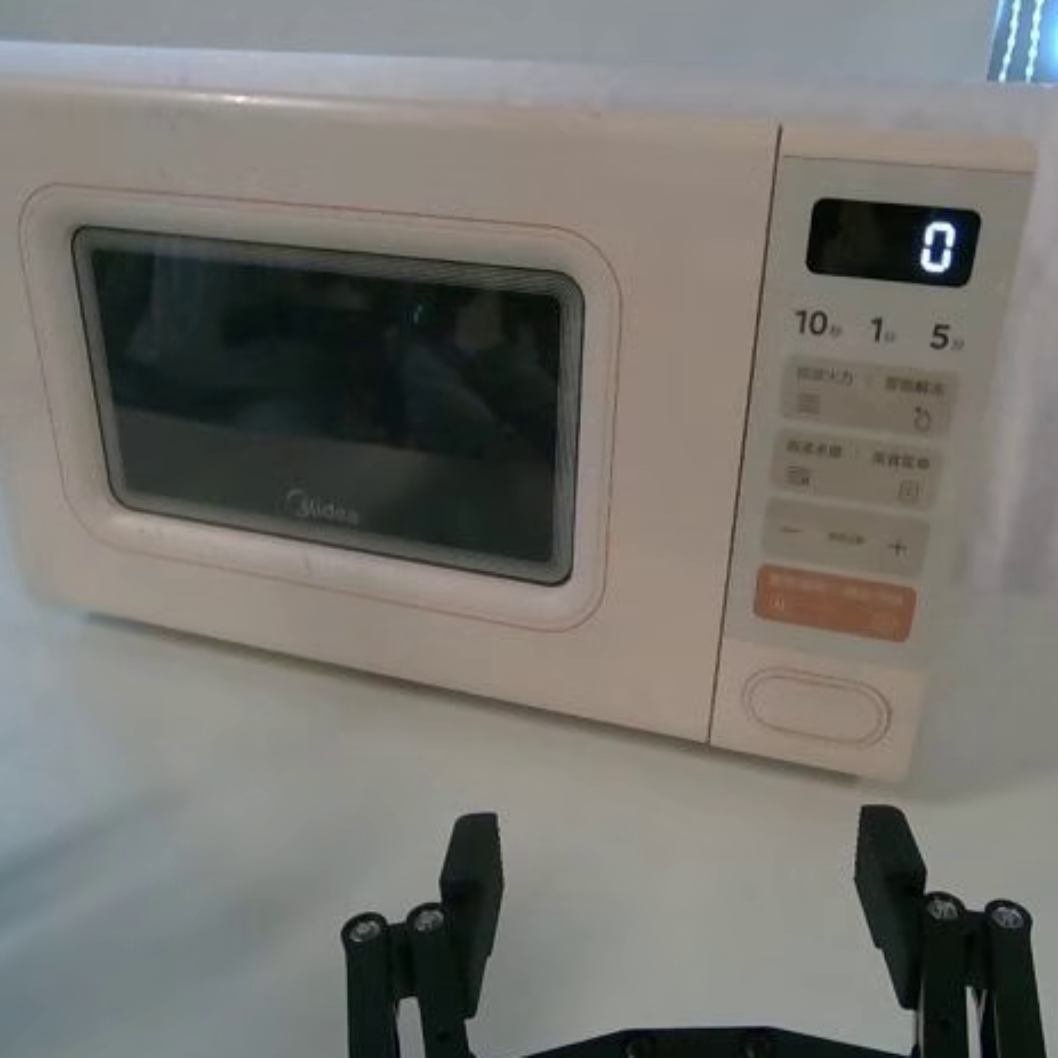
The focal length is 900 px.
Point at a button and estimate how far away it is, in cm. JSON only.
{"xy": [791, 702], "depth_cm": 36.0}
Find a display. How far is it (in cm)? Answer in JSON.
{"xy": [874, 241], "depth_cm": 29.2}
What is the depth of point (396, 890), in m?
0.310
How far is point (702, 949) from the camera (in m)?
0.296
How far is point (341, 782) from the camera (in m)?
0.359
